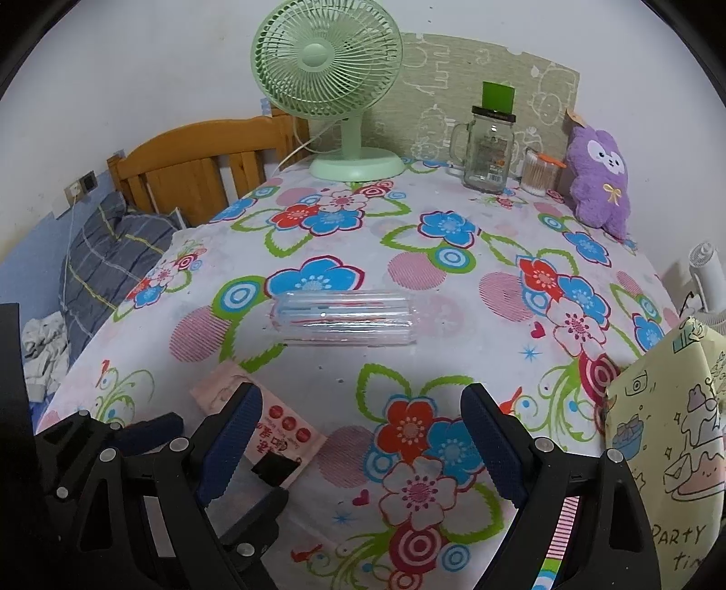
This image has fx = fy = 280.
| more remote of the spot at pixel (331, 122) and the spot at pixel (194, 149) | spot at pixel (194, 149) |
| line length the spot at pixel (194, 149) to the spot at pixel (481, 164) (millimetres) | 728 |
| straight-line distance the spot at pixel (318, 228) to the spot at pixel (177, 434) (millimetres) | 250 |
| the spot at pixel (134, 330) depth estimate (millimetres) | 204 |
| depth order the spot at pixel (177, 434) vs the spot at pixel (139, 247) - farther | spot at pixel (139, 247) |
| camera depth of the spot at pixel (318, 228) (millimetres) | 306 |
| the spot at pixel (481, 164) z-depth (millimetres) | 359 |
